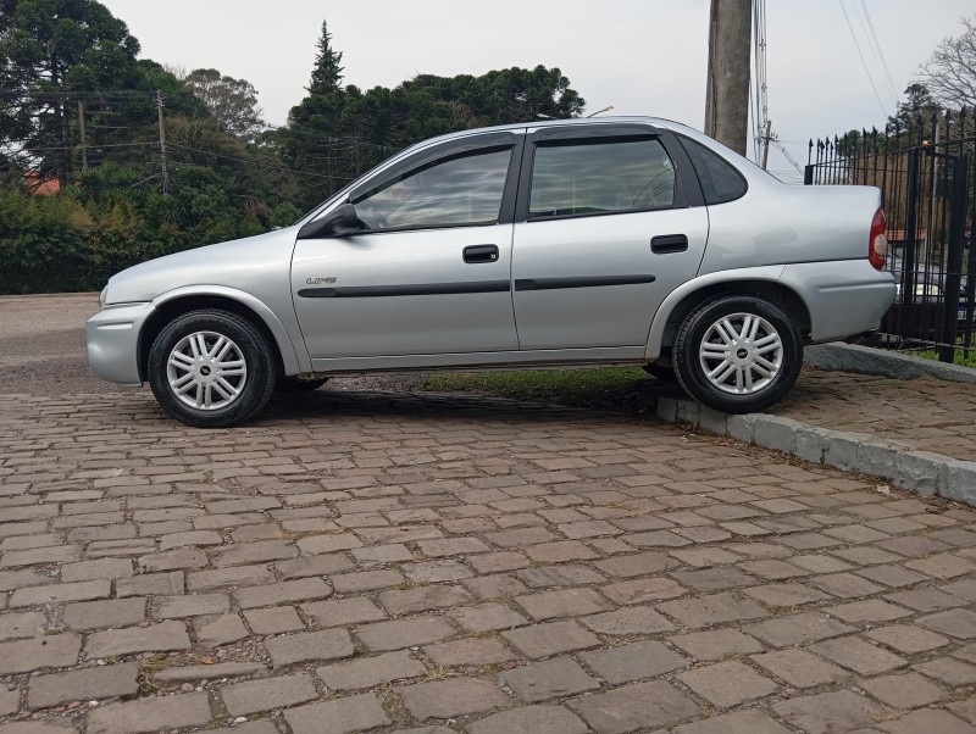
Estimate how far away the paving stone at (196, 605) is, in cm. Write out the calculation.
Edges: (153, 610), (229, 604)
Physical size ≈ 25.5 cm
Size in pixels = √((229 − 153)² + (610 − 604)²) = 76 px
Focal length ≈ 990 px
Distance from the camera = focal length × physical size / size in pixels = 990 × 25.5 / 76 = 332.2 cm
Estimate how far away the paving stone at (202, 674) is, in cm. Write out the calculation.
Edges: (151, 677), (267, 668)
Physical size ≈ 32.8 cm
Size in pixels = √((267 − 151)² + (677 − 668)²) = 116 px
Distance from the camera = focal length × physical size / size in pixels = 990 × 32.8 / 116 = 279.9 cm
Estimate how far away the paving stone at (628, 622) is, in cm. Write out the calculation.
Edges: (584, 623), (666, 619)
Physical size ≈ 26.2 cm
Size in pixels = √((666 − 584)² + (623 − 619)²) = 82 px
Distance from the camera = focal length × physical size / size in pixels = 990 × 26.2 / 82 = 316.3 cm
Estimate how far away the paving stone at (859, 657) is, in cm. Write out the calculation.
Edges: (812, 646), (905, 661)
Physical size ≈ 28.1 cm
Size in pixels = √((905 − 812)² + (661 − 646)²) = 94 px
Distance from the camera = focal length × physical size / size in pixels = 990 × 28.1 / 94 = 295.9 cm
